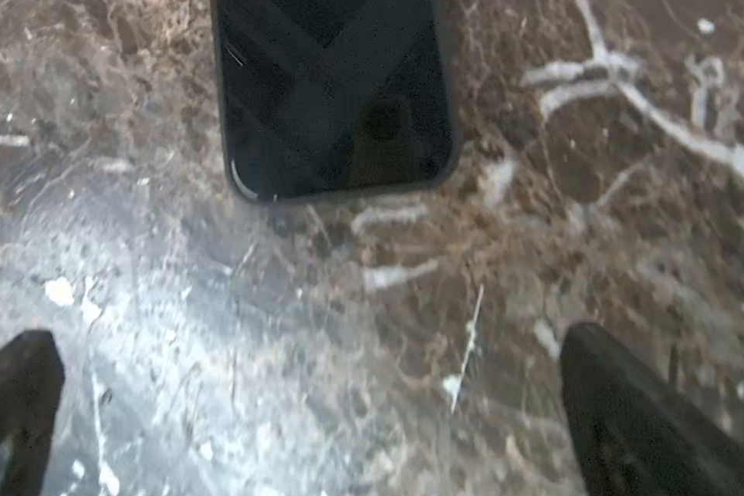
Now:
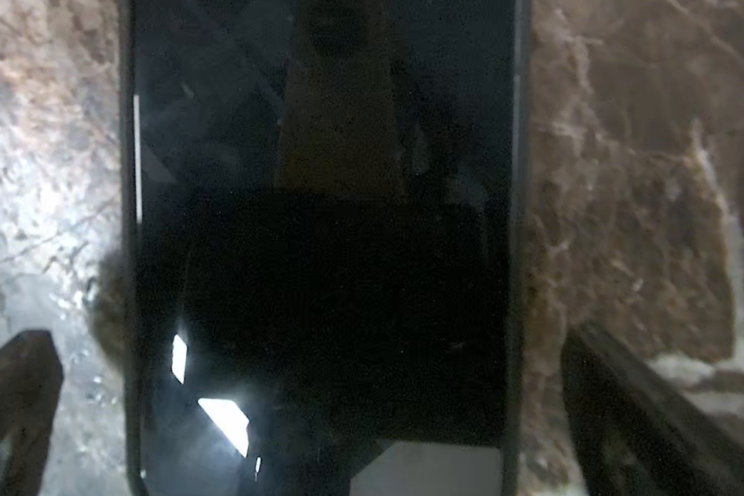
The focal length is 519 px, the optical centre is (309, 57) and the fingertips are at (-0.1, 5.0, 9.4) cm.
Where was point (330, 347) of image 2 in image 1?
[336, 73]
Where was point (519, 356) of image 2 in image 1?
[455, 78]
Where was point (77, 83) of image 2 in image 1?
out of view
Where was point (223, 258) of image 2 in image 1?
[266, 30]
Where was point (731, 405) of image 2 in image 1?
[600, 88]
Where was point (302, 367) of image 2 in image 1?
[322, 84]
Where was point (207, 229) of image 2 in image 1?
[256, 18]
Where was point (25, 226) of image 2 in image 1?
[154, 50]
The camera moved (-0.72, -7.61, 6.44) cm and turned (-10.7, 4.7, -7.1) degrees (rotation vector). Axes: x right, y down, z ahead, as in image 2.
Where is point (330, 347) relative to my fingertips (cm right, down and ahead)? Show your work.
In image 1: (336, 73)
Lens distortion: small
With the camera's turn undone = (336, 73) rotated by (10.7, -4.7, 7.1) degrees = (297, -24)
Parallax in y = -24 − 347 = -371 px
Pixels from centre = -24 − 57 = -81 px
Depth = (focal length × move down − pixels from centre × move ahead) ÷ parallax = (519 × (-7.61) − (-81) × 6.44) ÷ (-371) = (-3949.59 − (-521.64)) ÷ (-371) = -3427.95 ÷ (-371) = 9.2 cm
Right of the camera ≈ 0.4 cm
Down from the camera ≈ 4.8 cm
From the fingertips = (right, down, depth) − fingertips = (0.4, 4.8, 9.2) − (-0.1, 5.0, 9.4) = (0.5, -0.2, -0.2) cm
Between the fingers? yes
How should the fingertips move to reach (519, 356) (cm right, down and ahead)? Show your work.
In image 1: (455, 78)
Lens distortion: small
With the camera's turn undone = (455, 78) rotated by (10.7, -4.7, 7.1) degrees = (413, -4)
Parallax in y = -4 − 356 = -360 px
Pixels from centre = -4 − 57 = -61 px
Depth = (focal length × move down − pixels from centre × move ahead) ÷ parallax = (519 × (-7.61) − (-61) × 6.44) ÷ (-360) = (-3949.59 − (-392.84)) ÷ (-360) = -3556.75 ÷ (-360) = 9.9 cm
Right of the camera ≈ 4.0 cm
Down from the camera ≈ 5.3 cm
From the fingertips = (right, down, depth) − fingertips = (4.0, 5.3, 9.9) − (-0.1, 5.0, 9.4) = (4.1, 0.3, 0.5) cm
Between the fingers? maybe
